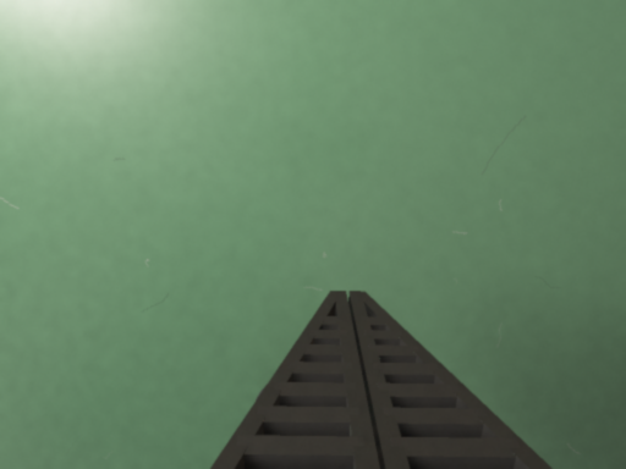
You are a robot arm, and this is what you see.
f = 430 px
You point straight at the spot at pixel (x=531, y=305) after moving 0.113 meters right and 0.066 meters down.
To bring the tool in line with the spot at pixel (x=410, y=199), nudge it right.
The separation between the fingertips and the spot at pixel (x=73, y=163) measures 0.166 meters.
The along-axis distance from the fingertips to the spot at pixel (x=410, y=199) works out to 0.103 meters.
